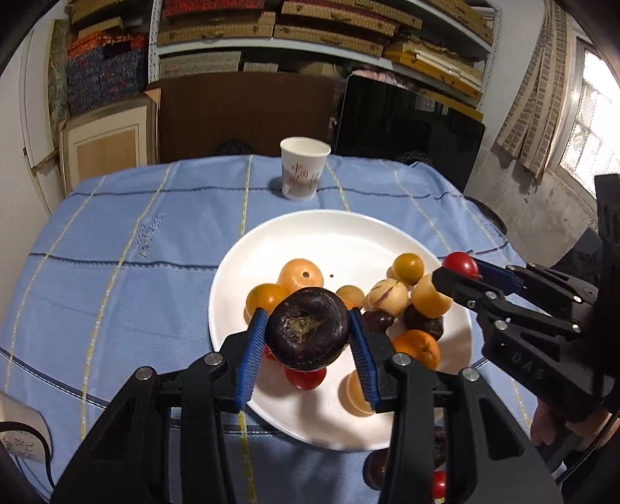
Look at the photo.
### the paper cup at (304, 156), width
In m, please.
Approx. 0.058 m.

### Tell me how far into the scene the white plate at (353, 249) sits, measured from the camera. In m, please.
Approx. 0.283 m.

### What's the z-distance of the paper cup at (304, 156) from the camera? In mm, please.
Approx. 298 mm.

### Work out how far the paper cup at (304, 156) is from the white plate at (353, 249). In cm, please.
Approx. 13.8 cm.

